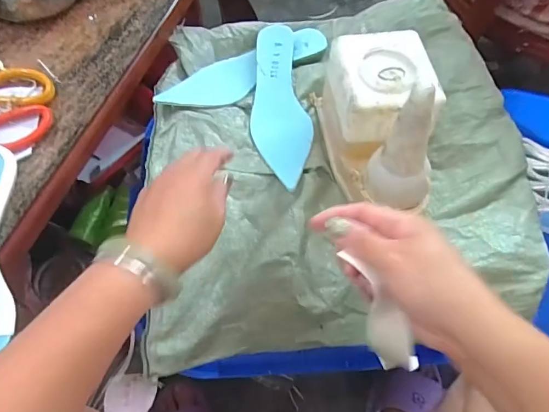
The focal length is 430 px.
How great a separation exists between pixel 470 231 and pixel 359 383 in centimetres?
41.4

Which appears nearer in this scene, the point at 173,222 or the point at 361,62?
the point at 173,222

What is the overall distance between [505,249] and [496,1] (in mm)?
543

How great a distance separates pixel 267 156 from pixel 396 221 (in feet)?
0.833

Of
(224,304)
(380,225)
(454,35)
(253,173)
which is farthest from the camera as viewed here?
(454,35)

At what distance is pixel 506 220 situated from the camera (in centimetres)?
49.0

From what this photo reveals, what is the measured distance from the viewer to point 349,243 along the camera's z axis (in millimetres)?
308

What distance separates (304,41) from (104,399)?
2.149 ft

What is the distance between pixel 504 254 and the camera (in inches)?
18.15

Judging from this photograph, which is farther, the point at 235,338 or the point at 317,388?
the point at 317,388

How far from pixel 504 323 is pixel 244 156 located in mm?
353

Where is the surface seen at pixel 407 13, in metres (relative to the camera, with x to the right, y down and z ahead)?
(0.188, -0.273, 0.604)

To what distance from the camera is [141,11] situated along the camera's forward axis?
557 millimetres

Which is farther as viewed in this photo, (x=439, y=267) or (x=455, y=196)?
(x=455, y=196)

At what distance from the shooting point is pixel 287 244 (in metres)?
0.463

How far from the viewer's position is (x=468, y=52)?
576mm

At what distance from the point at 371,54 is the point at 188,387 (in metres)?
0.623

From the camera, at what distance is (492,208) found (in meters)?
0.499

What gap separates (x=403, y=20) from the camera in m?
0.594

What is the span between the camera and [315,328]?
0.478 m

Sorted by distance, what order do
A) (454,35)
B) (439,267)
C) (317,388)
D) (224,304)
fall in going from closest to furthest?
(439,267)
(224,304)
(454,35)
(317,388)

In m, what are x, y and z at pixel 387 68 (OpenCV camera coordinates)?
(0.122, -0.149, 0.459)

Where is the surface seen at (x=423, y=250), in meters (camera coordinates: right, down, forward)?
(0.099, 0.029, 0.283)
